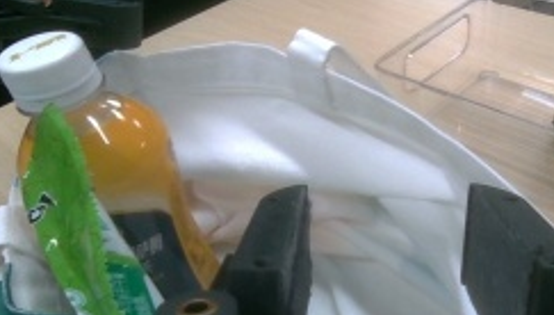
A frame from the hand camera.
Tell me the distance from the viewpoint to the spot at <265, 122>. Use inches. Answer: 11.2in
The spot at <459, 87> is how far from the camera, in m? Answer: 0.414m
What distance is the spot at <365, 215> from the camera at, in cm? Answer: 26.7cm
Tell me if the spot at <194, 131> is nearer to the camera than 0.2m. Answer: no
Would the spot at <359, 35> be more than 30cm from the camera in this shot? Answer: yes
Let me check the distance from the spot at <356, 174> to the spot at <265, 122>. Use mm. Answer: 63mm
